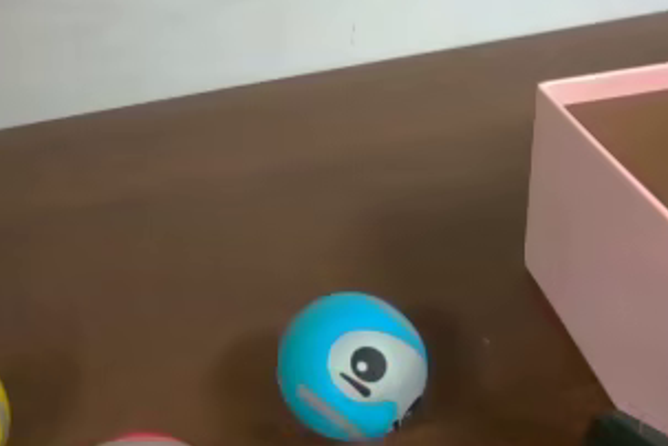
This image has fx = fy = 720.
Edge to edge, the blue ball @ column 353, row 360 spans 0.055 m.
The blue ball @ column 353, row 360 lies at roughly 0.263 m from the camera.
